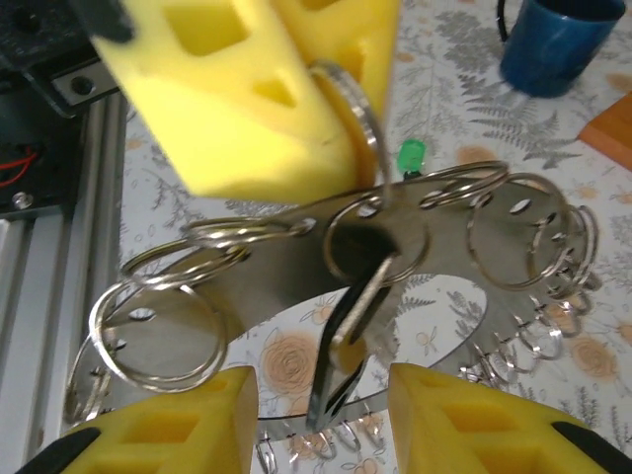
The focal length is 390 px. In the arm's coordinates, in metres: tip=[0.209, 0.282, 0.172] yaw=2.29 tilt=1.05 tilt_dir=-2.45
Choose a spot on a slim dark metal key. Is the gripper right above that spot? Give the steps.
Slim dark metal key: at (346, 327)
Where the gripper would land: (323, 383)
Offset right in the image ≈ 0.003 m
Offset up in the image ≈ 0.004 m
Image right, in the arm's axes = (cos(yaw), sin(yaw)) = (cos(2.29), sin(2.29)) = (-0.659, 0.752)
Image up, in the arm's axes = (-sin(yaw), cos(yaw)) = (-0.752, -0.659)
Move = offset right * image right + offset up * image up = 0.003 * (-0.659, 0.752) + 0.004 * (-0.752, -0.659) = (-0.005, 0.000) m
New position = tip + move = (0.209, 0.282) + (-0.005, 0.000) = (0.204, 0.282) m
Length of the move = sqrt((-0.005)^2 + 0.000^2) = 0.005 m
Lined up (within 0.02 m)? 0.005 < 0.02, so yes
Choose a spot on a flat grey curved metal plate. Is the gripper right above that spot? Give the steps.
Flat grey curved metal plate: at (277, 268)
Where the gripper would land: (323, 383)
Offset right in the image ≈ -0.010 m
Offset up in the image ≈ 0.013 m
Image right, in the arm's axes = (cos(yaw), sin(yaw)) = (cos(2.29), sin(2.29)) = (-0.659, 0.752)
Image up, in the arm's axes = (-sin(yaw), cos(yaw)) = (-0.752, -0.659)
Move = offset right * image right + offset up * image up = -0.010 * (-0.659, 0.752) + 0.013 * (-0.752, -0.659) = (-0.003, -0.016) m
New position = tip + move = (0.209, 0.282) + (-0.003, -0.016) = (0.206, 0.266) m
Length of the move = sqrt((-0.003)^2 + (-0.016)^2) = 0.016 m
Lined up (within 0.02 m)? 0.016 < 0.02, so yes
